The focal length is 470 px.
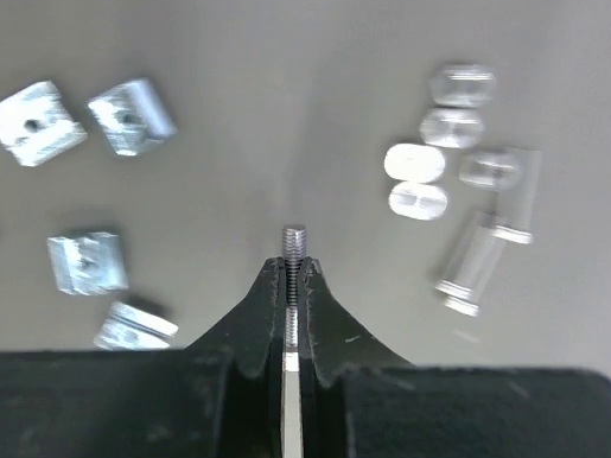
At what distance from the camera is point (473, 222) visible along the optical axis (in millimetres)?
186

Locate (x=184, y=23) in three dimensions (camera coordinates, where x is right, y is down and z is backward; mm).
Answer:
(-37, -63, -139)

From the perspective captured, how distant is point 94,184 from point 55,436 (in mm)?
134

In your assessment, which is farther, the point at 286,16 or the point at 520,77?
the point at 520,77

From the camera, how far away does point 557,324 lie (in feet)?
0.707

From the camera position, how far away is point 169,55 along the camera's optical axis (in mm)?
141

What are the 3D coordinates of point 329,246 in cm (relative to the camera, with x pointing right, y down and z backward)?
(0.9, 0.6, -17.6)

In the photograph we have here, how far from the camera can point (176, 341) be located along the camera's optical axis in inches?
6.95

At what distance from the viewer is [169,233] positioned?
0.161m

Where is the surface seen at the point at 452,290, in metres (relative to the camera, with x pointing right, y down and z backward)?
(0.061, 0.025, -0.196)

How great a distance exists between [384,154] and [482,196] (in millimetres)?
45

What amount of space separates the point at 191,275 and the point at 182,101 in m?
0.062

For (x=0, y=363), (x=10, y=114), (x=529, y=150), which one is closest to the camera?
(x=0, y=363)

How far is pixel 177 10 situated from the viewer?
13.7 centimetres

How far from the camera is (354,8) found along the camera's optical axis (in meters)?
0.148

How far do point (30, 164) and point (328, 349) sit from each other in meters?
0.115

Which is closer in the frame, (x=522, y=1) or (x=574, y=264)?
(x=522, y=1)

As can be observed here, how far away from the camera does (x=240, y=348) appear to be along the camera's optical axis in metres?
0.080

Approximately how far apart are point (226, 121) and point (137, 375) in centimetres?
12.8

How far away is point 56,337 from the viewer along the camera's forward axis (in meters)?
0.165

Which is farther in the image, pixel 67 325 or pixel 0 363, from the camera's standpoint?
pixel 67 325

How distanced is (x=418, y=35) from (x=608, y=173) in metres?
0.103

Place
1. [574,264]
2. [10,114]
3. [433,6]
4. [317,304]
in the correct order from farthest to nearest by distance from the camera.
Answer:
[574,264]
[433,6]
[10,114]
[317,304]
